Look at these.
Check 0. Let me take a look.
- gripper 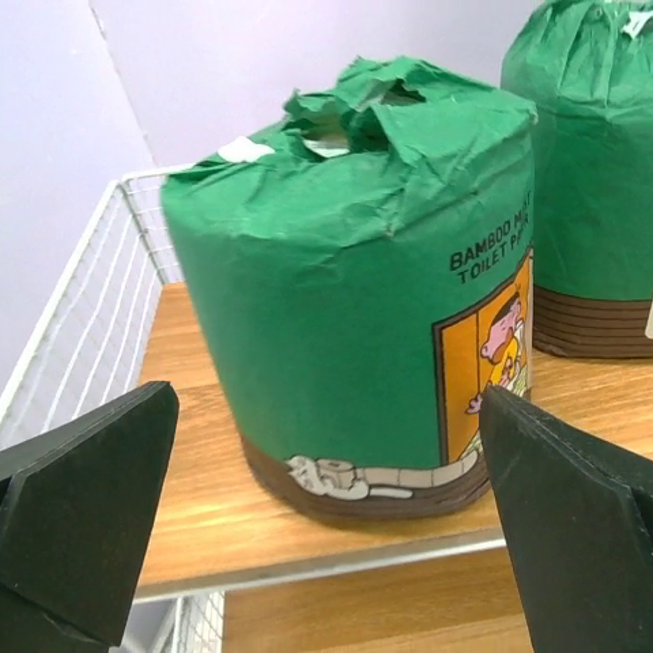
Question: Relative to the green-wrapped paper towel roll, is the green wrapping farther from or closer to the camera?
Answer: Farther.

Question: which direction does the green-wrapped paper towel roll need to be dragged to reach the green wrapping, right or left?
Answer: Right.

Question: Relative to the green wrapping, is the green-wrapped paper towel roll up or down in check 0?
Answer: Down.

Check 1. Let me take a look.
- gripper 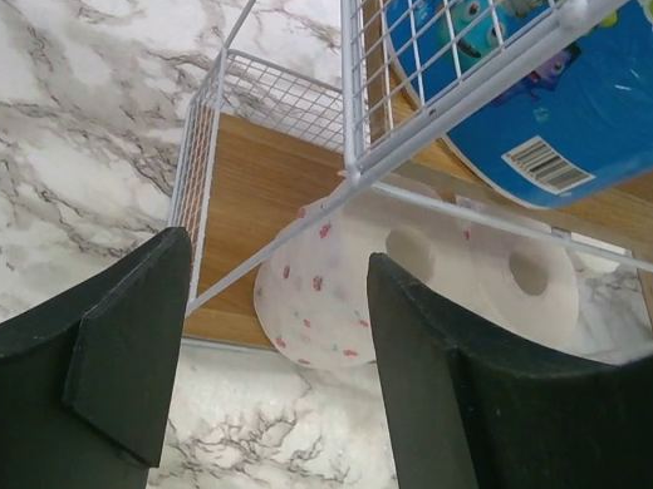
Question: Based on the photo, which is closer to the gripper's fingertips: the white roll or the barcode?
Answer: The barcode.

